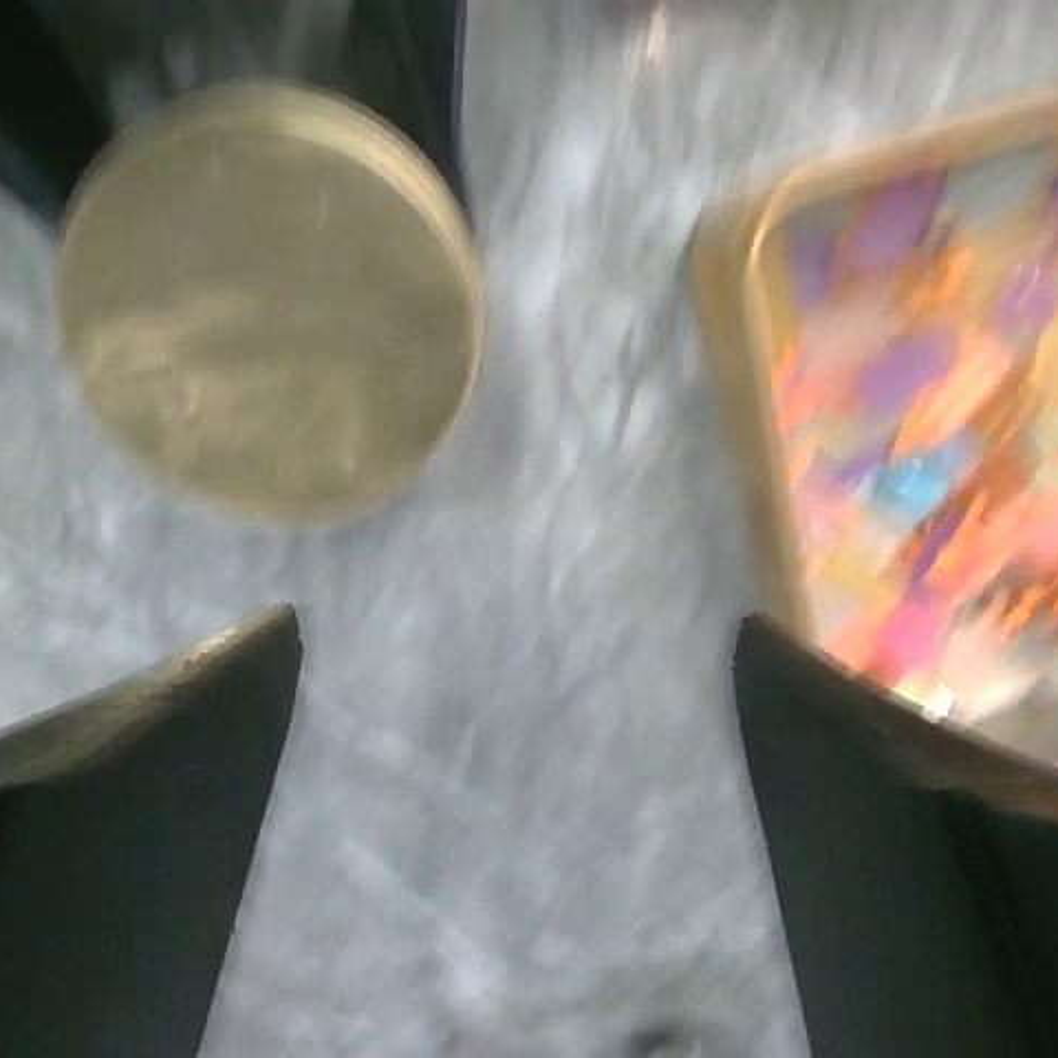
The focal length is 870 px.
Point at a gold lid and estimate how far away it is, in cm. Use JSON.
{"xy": [272, 274], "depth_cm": 16.8}
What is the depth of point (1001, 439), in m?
0.25
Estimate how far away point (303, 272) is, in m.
0.17
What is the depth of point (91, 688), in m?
0.27
